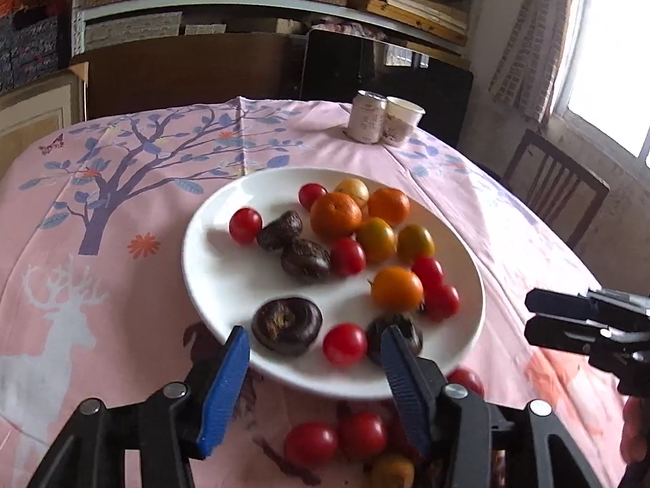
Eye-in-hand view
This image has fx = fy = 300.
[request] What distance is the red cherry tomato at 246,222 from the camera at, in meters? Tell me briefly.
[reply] Somewhere near 0.246 meters.
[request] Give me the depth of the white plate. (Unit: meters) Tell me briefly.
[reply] Approximately 0.228 meters.
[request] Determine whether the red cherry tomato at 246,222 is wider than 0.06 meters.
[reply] No.
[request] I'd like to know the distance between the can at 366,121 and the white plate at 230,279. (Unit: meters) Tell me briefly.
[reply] It comes to 0.402 meters.
